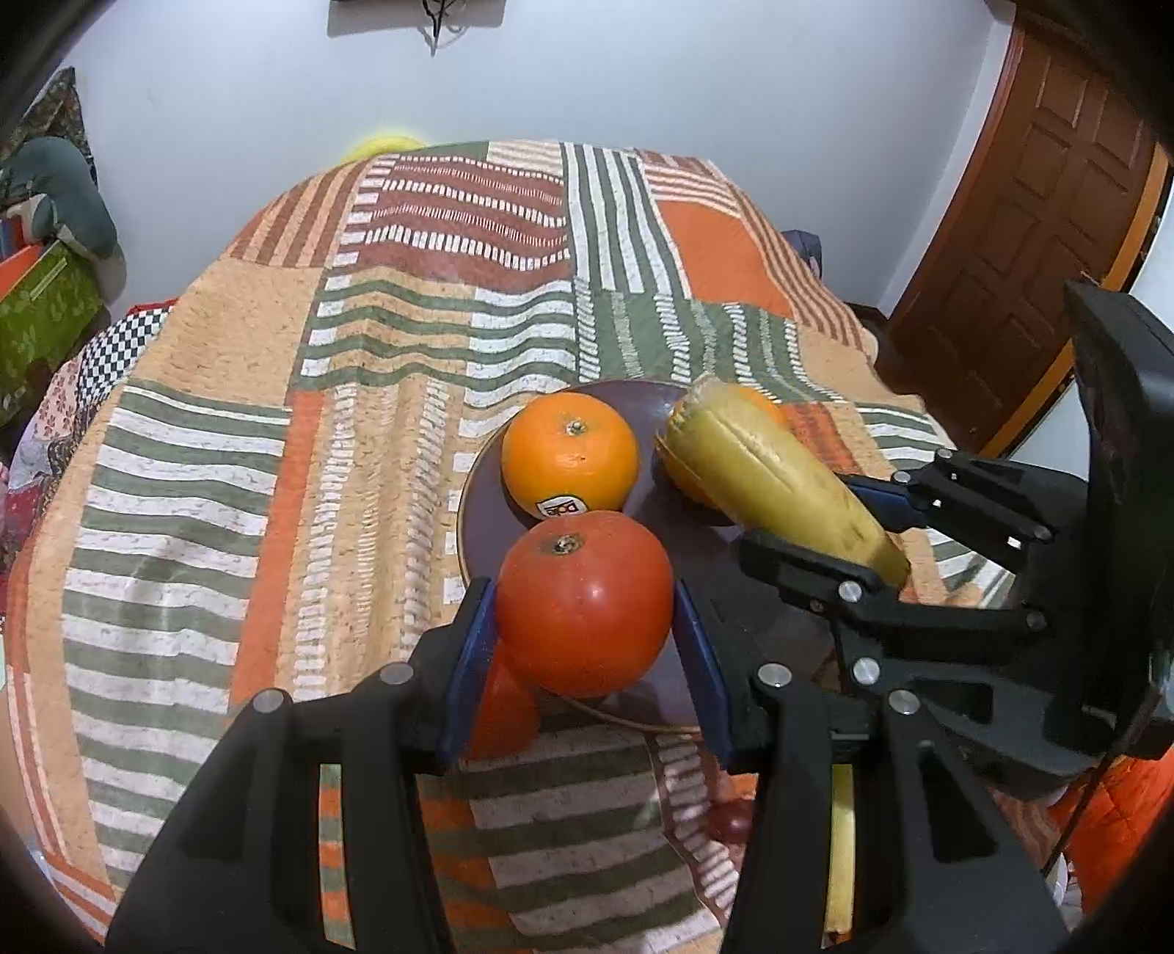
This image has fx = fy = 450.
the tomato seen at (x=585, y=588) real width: 4.4 centimeters
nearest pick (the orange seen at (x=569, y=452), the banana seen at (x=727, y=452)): the banana
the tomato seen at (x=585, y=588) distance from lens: 10.1 centimeters
